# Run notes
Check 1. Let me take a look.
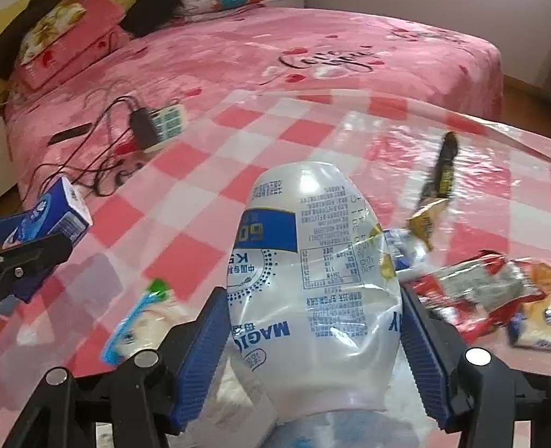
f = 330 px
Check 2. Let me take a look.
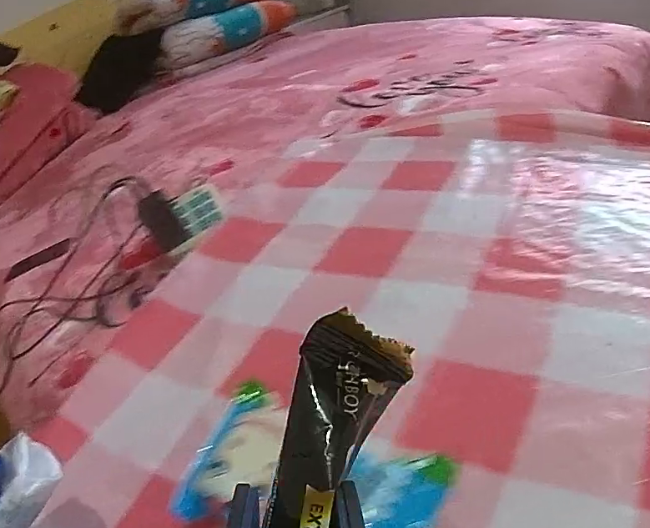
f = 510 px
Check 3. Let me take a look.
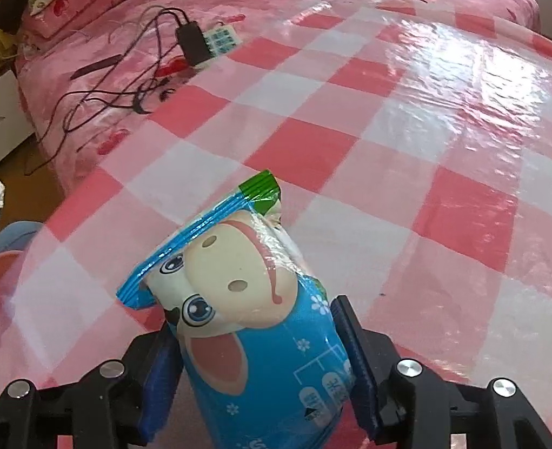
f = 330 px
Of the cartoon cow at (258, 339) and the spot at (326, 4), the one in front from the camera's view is the cartoon cow at (258, 339).
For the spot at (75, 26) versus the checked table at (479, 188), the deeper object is the spot at (75, 26).
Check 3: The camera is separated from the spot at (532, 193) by 162 millimeters.
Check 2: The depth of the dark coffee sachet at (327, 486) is 105 millimeters.
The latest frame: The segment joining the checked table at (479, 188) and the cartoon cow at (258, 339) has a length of 161 millimeters.
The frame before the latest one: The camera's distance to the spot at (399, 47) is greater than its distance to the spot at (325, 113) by 412 millimeters.
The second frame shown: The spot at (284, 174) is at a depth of 499 millimeters.
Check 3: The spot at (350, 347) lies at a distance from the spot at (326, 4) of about 465 millimeters.
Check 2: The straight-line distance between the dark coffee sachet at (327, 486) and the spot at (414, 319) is 188 millimeters.
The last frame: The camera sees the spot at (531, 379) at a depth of 104 millimeters.
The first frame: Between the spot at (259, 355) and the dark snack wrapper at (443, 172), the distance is 267 millimeters.
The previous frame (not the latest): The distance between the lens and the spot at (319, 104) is 1017 millimeters.
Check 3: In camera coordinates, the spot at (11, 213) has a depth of 1135 millimeters.
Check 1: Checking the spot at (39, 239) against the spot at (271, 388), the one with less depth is the spot at (271, 388).
